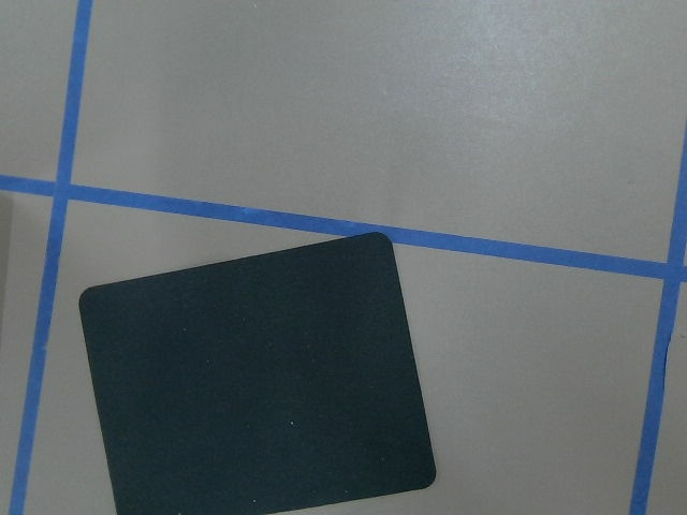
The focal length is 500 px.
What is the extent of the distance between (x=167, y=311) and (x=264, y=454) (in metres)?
0.11

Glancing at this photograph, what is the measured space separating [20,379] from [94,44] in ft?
0.75

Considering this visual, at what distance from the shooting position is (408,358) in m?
0.31

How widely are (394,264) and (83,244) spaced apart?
205mm

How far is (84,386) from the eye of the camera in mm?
326

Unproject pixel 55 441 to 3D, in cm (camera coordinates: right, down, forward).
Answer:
(-19.1, 12.3, 32.6)

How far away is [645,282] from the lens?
30.6 cm

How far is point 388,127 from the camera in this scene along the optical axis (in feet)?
1.03

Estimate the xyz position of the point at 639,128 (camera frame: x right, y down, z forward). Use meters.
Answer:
(0.183, -0.079, 0.306)

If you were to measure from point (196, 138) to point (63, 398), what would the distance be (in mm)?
193

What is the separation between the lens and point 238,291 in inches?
12.56

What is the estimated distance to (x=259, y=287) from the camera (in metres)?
0.32

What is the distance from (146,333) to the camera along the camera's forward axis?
12.70 inches

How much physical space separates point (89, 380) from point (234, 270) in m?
0.12

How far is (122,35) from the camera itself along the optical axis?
32.5 cm

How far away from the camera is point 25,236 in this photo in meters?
0.33

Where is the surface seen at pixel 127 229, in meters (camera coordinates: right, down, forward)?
(-0.142, -0.018, 0.324)

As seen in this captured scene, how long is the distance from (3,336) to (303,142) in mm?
238
